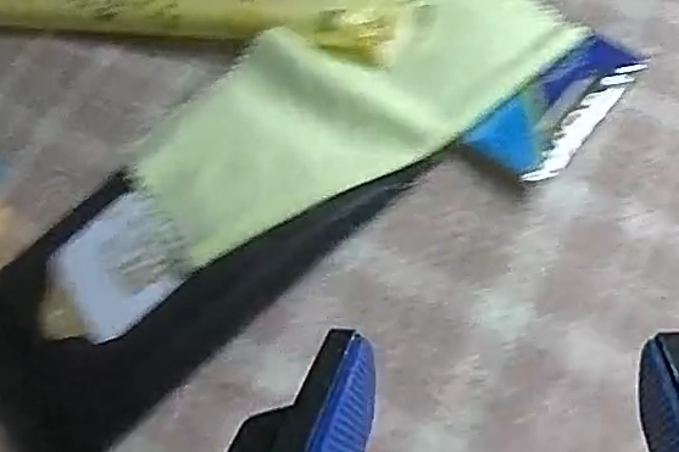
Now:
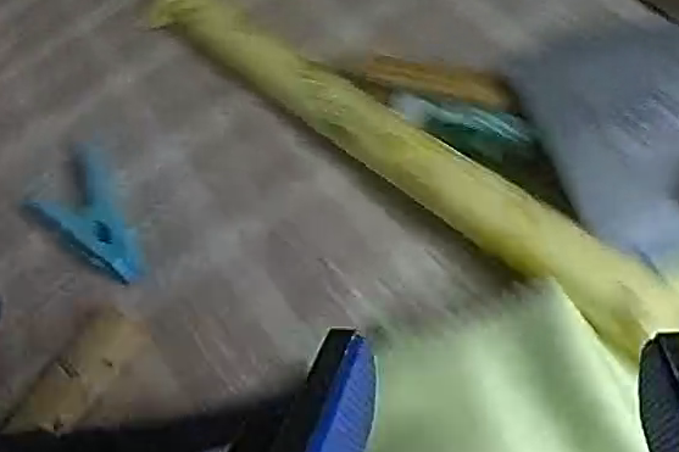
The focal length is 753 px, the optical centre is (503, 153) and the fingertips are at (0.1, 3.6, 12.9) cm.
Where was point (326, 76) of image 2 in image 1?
out of view
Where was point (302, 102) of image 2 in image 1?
[77, 15]
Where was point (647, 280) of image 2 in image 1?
[341, 0]
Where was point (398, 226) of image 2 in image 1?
[164, 59]
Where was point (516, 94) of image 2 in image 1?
out of view
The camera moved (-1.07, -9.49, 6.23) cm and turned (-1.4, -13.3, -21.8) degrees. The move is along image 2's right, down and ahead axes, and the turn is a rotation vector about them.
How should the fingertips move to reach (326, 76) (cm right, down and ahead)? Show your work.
Same point in image 1: out of view, so can't triangulate
Depth ~ 23.2 cm
Right of the camera = (x - centre x) * depth / focal length = (326 - 503) * 23.2 / 753 = -5.5 cm
Down from the camera = (y - centre y) * depth / focal length = (76 - 153) * 23.2 / 753 = -2.4 cm
Offset = (right, down, depth) - fingertips = (-5.5, -2.4, 23.2) - (0.1, 3.6, 12.9) = (-5.6, -6.0, 10.3) cm
Is that point where the fingertips would close? no
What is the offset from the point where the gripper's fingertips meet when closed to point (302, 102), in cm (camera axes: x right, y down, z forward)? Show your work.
Same point in image 1: (77, 15)
Lens distortion: too large to triangulate
Depth ~ 23.2 cm
Right of the camera = (x - centre x) * depth / focal length = (302 - 503) * 23.2 / 753 = -6.2 cm
Down from the camera = (y - centre y) * depth / focal length = (102 - 153) * 23.2 / 753 = -1.6 cm
Offset = (right, down, depth) - fingertips = (-6.2, -1.6, 23.2) - (0.1, 3.6, 12.9) = (-6.3, -5.2, 10.3) cm
Is that point where the fingertips would close? no
